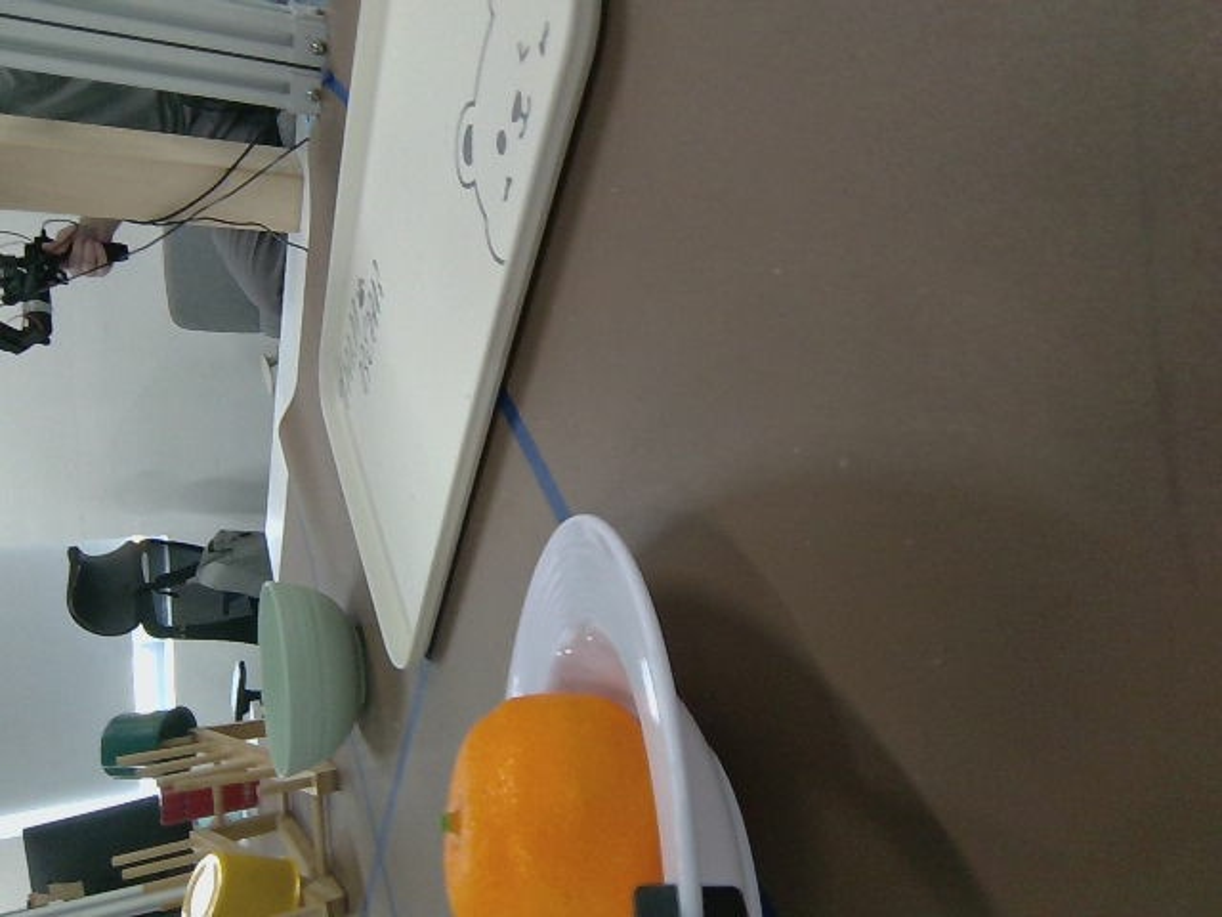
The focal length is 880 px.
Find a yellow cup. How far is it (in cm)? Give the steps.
Location: (231, 883)
Opposite edges: (189, 884), (298, 884)
Apparent size = 298 - 189 = 109 px
Actual size ~ 8.7 cm
Distance from the camera = focal length * actual size / apparent size = 880 * 8.7 / 109 = 70.2 cm
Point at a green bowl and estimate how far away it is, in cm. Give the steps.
Location: (312, 650)
Opposite edges: (307, 586), (318, 762)
Apparent size = sqrt((318 - 307)**2 + (762 - 586)**2) = 176 px
Actual size ~ 11.7 cm
Distance from the camera = focal length * actual size / apparent size = 880 * 11.7 / 176 = 58.5 cm
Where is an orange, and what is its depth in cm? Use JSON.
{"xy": [548, 822], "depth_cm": 18.7}
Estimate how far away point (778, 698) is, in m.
0.217
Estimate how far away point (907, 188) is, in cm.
17.6
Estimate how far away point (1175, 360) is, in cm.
13.2
